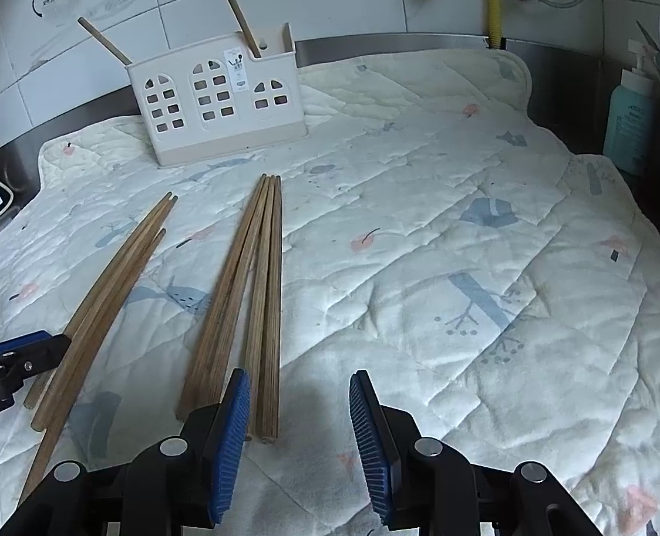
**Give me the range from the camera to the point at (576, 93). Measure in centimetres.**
~40.0 centimetres.

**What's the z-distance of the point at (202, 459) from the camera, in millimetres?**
~71 millimetres.

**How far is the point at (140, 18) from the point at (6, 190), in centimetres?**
~45.6 centimetres.

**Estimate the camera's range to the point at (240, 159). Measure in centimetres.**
~37.7 centimetres.

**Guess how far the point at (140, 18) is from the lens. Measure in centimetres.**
~38.3 centimetres.

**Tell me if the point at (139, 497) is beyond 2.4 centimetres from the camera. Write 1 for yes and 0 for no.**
1

